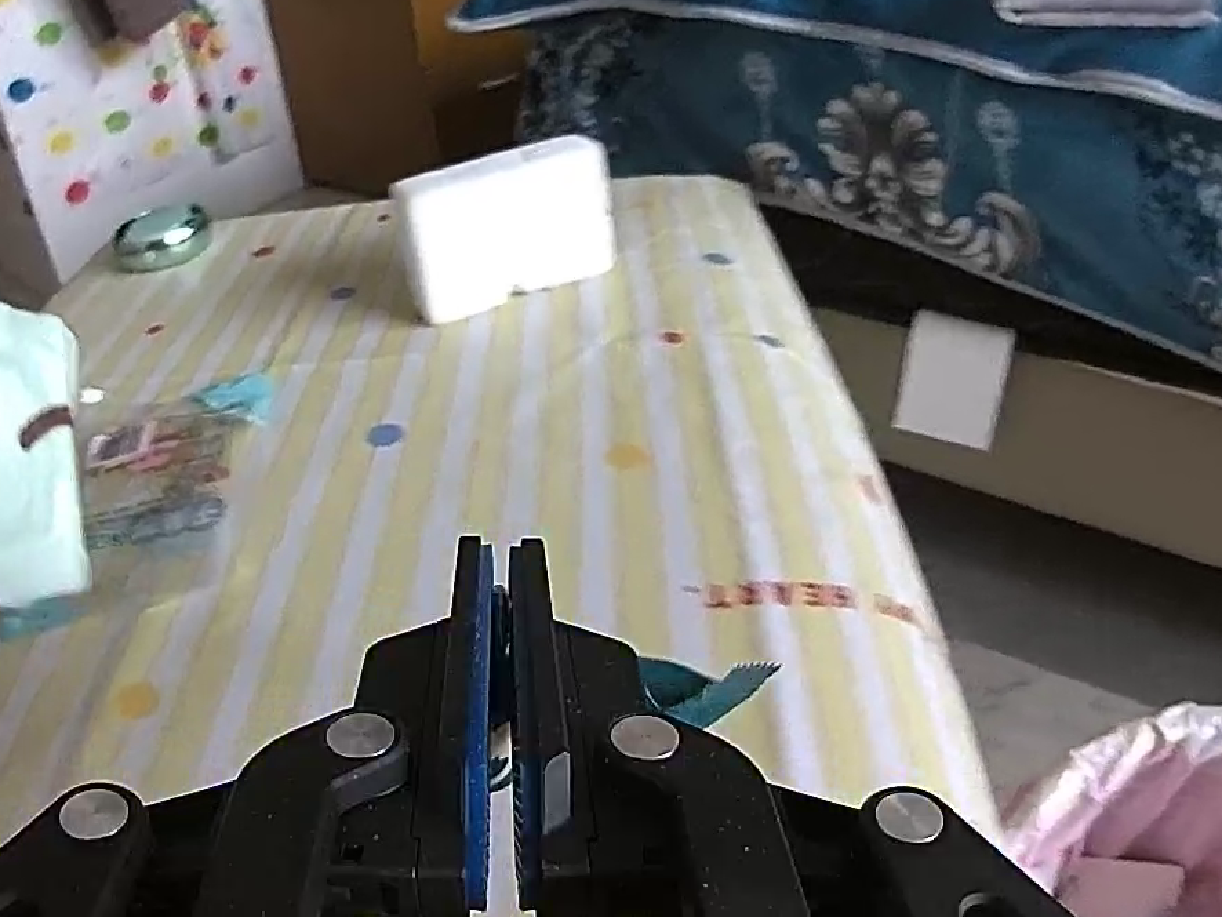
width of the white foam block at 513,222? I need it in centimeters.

I'd put it at 6.7 cm.

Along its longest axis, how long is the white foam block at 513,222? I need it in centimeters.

It comes to about 10.3 cm.

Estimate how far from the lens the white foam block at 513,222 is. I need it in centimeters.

It's 39.3 cm away.

